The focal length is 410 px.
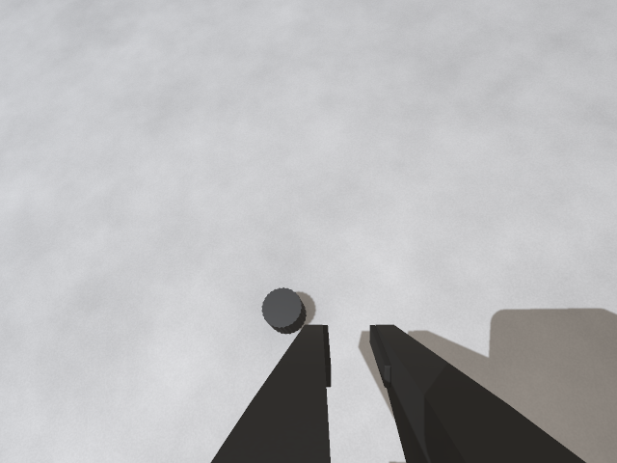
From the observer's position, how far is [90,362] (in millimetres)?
187

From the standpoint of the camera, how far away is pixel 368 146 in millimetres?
215

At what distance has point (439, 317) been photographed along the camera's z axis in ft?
0.56

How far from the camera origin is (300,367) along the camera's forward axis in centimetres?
8.6

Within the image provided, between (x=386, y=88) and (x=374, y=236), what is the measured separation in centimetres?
9.3

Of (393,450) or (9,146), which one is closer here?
(393,450)

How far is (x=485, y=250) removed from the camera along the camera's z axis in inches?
7.14

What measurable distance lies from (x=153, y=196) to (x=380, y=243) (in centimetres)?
12.5

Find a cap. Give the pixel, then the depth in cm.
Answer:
[283, 311], 17.0 cm

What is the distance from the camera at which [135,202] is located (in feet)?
0.73

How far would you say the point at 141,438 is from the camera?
0.553 ft

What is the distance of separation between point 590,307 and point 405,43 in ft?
0.57

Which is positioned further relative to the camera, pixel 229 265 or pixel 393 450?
pixel 229 265

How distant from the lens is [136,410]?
0.17 m

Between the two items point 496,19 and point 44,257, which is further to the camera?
point 496,19

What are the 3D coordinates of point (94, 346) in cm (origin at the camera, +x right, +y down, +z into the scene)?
(-10.0, 5.4, 18.9)

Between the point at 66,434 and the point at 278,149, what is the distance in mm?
166

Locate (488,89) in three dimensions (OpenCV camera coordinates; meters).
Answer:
(0.097, -0.077, 0.220)
